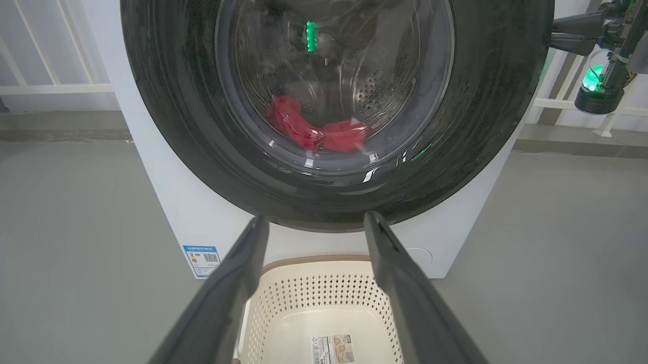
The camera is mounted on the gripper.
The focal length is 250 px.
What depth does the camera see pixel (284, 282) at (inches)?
18.8 in
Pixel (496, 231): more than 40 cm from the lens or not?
Yes
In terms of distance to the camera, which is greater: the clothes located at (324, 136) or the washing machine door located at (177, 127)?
The clothes
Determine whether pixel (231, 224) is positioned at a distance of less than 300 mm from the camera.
No
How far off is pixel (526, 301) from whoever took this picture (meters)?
0.544 m
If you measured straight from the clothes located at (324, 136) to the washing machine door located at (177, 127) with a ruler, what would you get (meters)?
0.228 m
